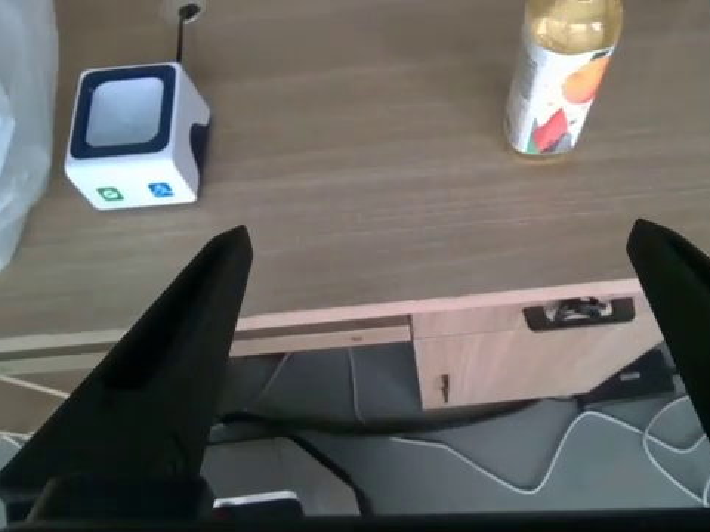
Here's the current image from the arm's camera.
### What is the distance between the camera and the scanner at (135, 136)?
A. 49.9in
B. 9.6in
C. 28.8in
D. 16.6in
D

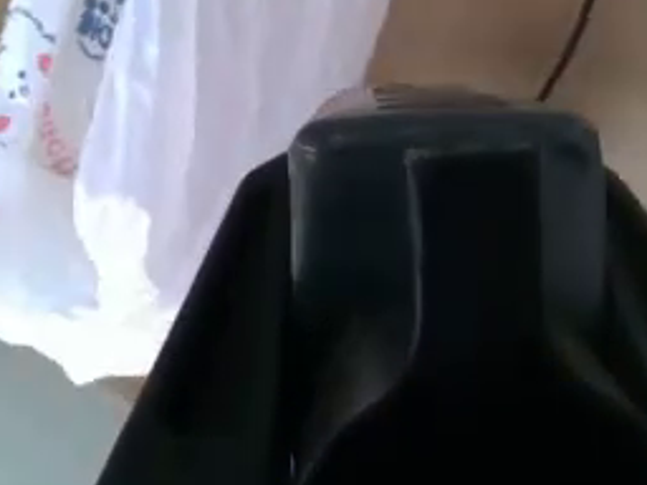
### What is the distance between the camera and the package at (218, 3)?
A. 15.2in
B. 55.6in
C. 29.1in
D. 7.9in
A

